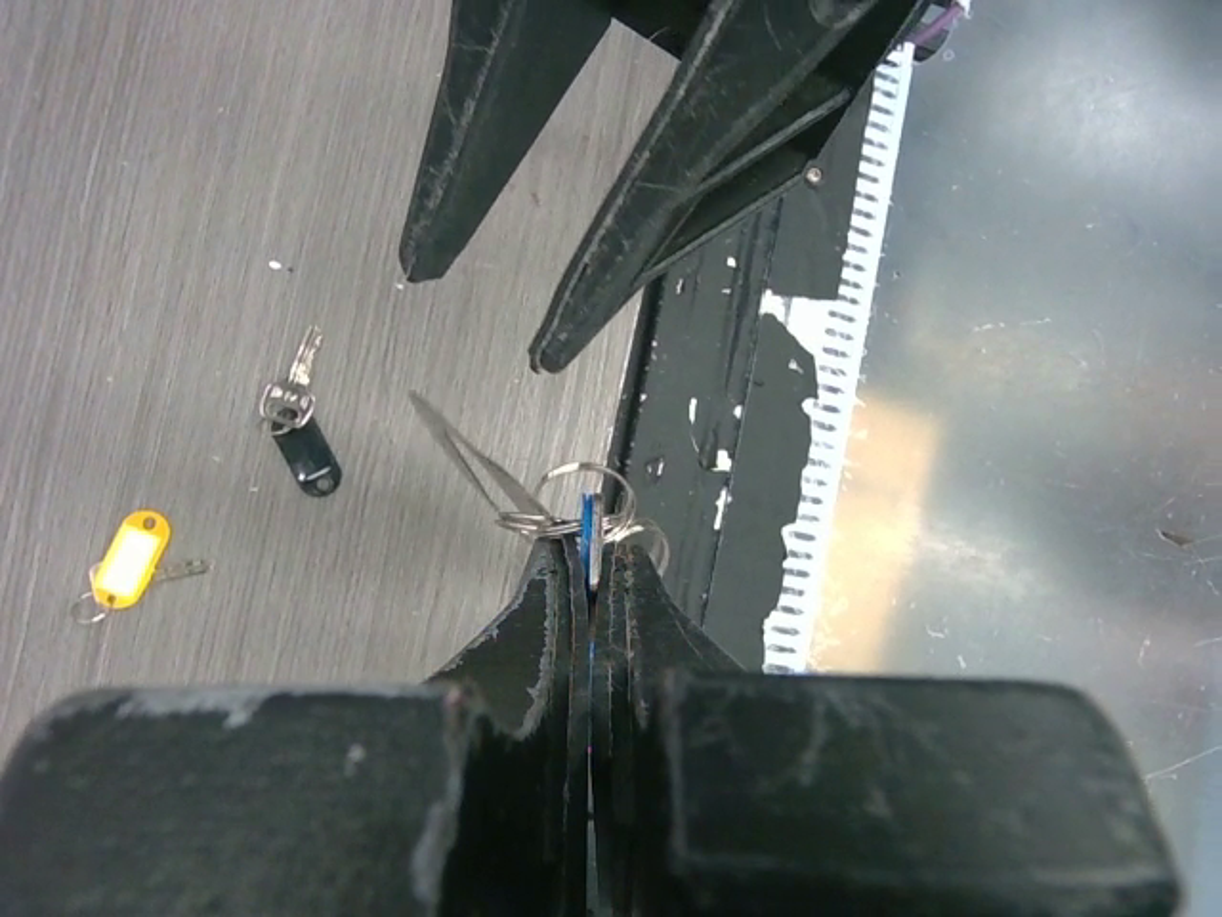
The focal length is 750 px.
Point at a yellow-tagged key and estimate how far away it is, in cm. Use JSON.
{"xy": [128, 564], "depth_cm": 35.7}
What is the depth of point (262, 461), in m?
0.375
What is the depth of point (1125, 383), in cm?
48.3
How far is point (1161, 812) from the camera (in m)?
0.482
